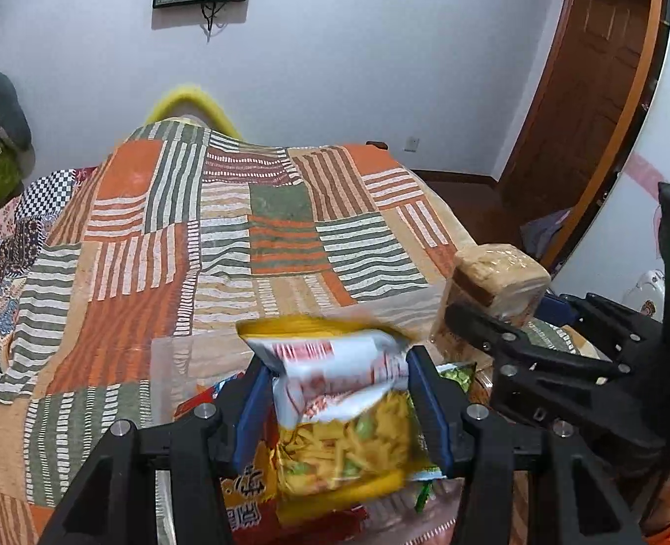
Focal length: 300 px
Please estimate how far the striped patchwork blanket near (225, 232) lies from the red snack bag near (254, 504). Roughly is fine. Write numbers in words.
thirty-nine centimetres

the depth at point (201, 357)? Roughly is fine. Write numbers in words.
twenty-six centimetres

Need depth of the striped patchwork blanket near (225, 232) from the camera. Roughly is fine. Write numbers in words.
forty-three centimetres

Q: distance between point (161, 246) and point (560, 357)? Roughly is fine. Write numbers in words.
forty-seven centimetres

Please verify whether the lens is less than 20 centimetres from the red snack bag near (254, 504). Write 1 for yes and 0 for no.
1

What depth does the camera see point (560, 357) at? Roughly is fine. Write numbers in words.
ten centimetres

